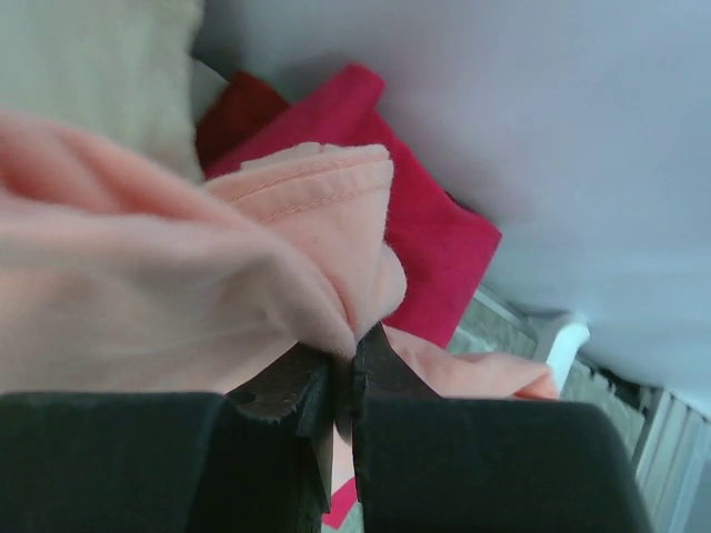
[request] Is the spot at (x=472, y=139) nearer than 100 mm to the camera or not? True or false?
[reply] false
[request] As seen in the photo, which lies farther from the camera: the spot at (x=34, y=379) or the spot at (x=533, y=303)?
[reply] spot at (x=533, y=303)
[request] How far does the spot at (x=100, y=300) lie from the point of view of this shot, in millimetres? Leave out the unit.
[reply] 122
